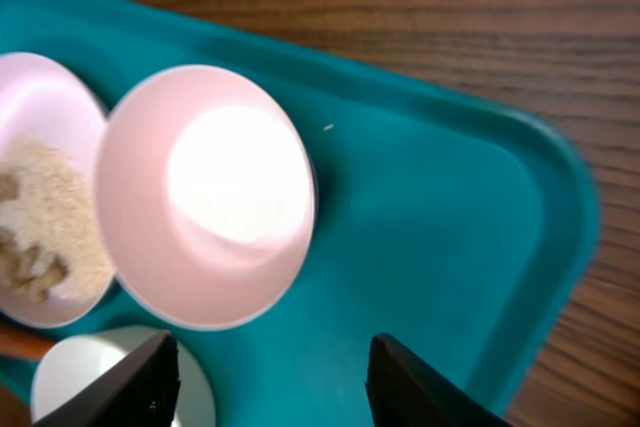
Operator: How far sideways must you move the gripper to be aligned with the teal tray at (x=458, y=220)? Use inches.
Robot: 3.3 right
Operator: How far to go forward till I'm level with the teal tray? Use inches. Number only.
Robot: 3.3
